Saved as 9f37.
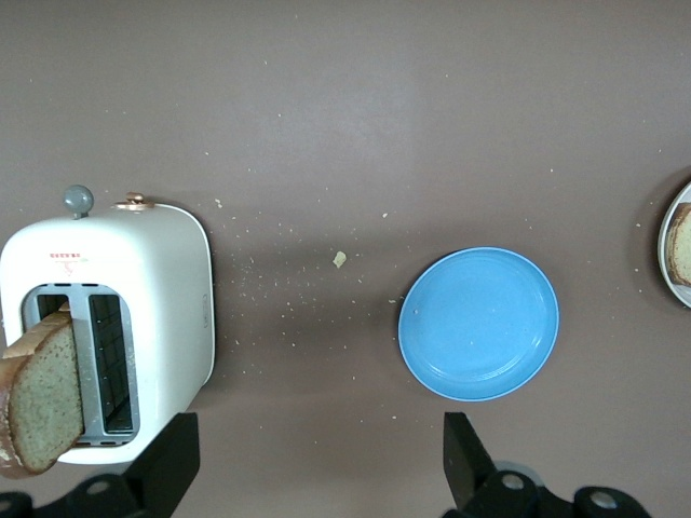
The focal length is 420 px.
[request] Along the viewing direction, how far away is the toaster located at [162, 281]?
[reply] 361 mm
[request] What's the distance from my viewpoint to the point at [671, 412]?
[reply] 570 mm
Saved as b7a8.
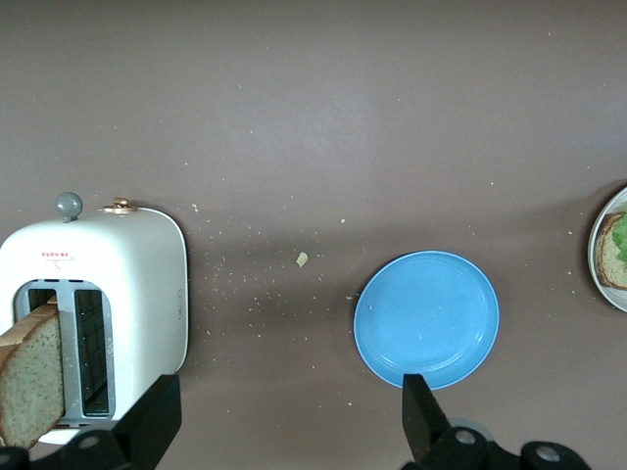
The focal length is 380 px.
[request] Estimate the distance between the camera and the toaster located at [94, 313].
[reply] 380 mm
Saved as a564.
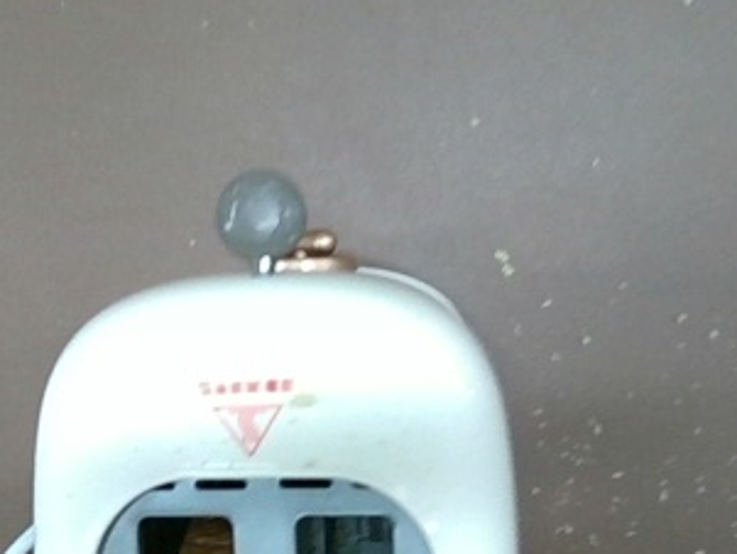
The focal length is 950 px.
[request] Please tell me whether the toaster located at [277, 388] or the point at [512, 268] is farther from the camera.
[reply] the point at [512, 268]
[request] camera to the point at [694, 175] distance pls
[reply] 392 mm
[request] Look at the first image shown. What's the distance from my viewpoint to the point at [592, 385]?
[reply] 557 mm
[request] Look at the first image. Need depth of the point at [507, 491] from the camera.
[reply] 100 mm
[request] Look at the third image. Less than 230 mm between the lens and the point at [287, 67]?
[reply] no
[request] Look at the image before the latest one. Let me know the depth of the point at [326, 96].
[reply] 480 mm
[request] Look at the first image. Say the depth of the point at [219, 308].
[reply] 512 mm
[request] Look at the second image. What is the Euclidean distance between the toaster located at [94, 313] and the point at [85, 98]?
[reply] 274 mm
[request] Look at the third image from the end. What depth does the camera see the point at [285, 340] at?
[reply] 525 mm
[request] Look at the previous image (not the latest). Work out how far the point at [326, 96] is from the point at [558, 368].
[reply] 511 mm
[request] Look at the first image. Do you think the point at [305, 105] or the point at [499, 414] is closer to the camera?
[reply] the point at [305, 105]
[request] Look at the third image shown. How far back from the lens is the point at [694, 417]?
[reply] 391 mm
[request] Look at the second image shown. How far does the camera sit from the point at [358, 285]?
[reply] 521 mm
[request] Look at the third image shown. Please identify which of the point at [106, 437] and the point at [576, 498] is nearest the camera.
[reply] the point at [106, 437]
